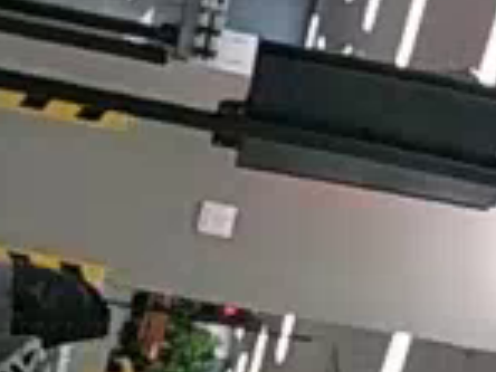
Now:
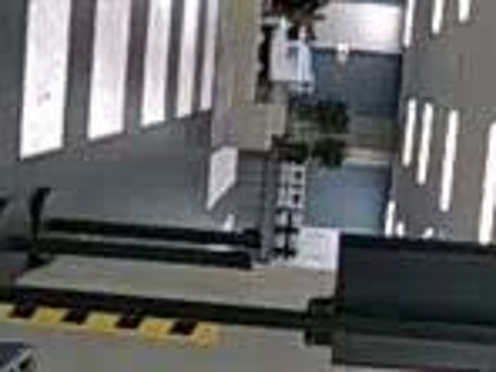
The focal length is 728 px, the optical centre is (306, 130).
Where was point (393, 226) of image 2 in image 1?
[315, 39]
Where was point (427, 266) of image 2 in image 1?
[341, 83]
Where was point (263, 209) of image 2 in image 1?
[185, 6]
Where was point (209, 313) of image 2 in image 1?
[118, 103]
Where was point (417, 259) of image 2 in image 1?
[332, 75]
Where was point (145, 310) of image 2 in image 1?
[52, 92]
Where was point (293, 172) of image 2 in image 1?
out of view
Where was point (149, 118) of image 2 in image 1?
out of view
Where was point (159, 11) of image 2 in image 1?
out of view
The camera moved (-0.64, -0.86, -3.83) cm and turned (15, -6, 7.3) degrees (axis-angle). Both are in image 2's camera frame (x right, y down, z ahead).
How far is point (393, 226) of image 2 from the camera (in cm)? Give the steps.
In image 1: (315, 39)
Lens distortion: small
Without the rotation = (315, 39) rotated by (-15, 6, -7.3) degrees = (392, 225)
Disparity in x = 392 - 393 = -1 px, too small to triangulate
Depth by eye ≈ 1147.3 cm
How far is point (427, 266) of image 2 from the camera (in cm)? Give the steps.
In image 1: (341, 83)
Lens distortion: small
Without the rotation = (341, 83) rotated by (-15, 6, -7.3) degrees = (426, 266)
Disparity in x = 426 - 427 = -1 px, too small to triangulate
Depth by eye ≈ 173.3 cm
